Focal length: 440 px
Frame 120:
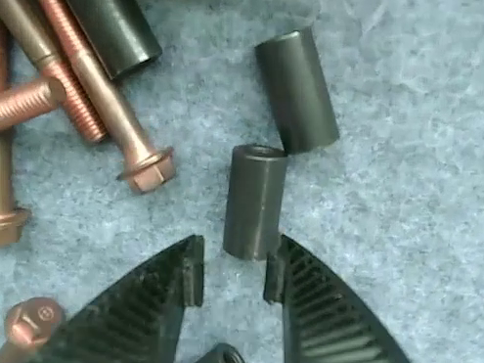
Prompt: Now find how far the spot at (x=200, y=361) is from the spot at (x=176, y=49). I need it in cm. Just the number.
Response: 10.9

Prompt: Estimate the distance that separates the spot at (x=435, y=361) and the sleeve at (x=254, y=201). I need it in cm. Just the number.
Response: 9.6

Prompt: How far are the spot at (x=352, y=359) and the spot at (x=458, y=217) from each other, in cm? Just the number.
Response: 8.8

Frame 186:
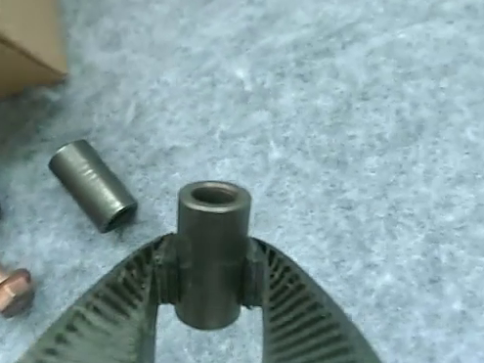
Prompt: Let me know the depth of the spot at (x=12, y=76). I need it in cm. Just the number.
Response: 16.3

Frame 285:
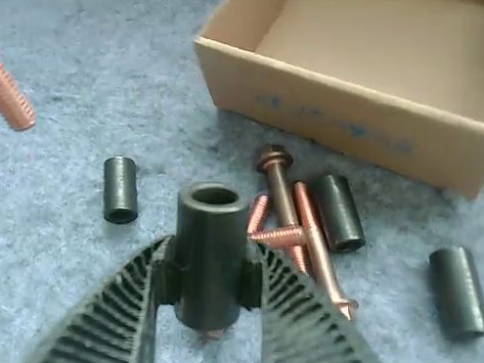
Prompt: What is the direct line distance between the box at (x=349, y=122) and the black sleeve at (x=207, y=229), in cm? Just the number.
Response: 12.7

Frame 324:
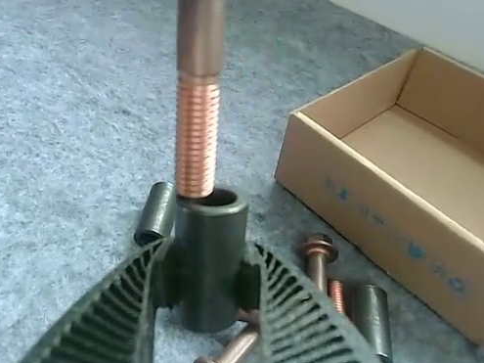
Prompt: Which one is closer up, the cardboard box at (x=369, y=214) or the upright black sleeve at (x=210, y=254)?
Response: upright black sleeve

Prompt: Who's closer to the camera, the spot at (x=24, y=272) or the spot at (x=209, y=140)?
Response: spot at (x=209, y=140)

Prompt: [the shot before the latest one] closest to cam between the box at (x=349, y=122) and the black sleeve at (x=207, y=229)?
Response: black sleeve

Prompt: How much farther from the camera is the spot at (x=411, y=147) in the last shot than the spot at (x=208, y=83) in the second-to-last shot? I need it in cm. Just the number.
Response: 6.6

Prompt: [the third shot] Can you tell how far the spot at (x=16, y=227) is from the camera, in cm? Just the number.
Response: 25.2

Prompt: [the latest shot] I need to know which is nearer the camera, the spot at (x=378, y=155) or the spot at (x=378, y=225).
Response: spot at (x=378, y=225)

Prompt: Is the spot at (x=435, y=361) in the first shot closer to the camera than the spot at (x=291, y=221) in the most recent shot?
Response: Yes

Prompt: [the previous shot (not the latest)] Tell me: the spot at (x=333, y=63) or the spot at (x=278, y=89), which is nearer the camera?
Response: spot at (x=278, y=89)

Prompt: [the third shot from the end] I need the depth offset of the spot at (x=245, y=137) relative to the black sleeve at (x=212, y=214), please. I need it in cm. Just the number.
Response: 6.8

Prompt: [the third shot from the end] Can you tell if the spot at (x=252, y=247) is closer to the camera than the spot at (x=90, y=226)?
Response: Yes

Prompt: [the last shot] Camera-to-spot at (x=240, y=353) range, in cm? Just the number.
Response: 18.9

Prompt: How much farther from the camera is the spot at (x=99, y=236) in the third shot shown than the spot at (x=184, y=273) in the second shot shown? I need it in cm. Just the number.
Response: 12.8

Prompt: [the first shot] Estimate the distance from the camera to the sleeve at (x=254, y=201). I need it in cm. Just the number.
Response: 13.4

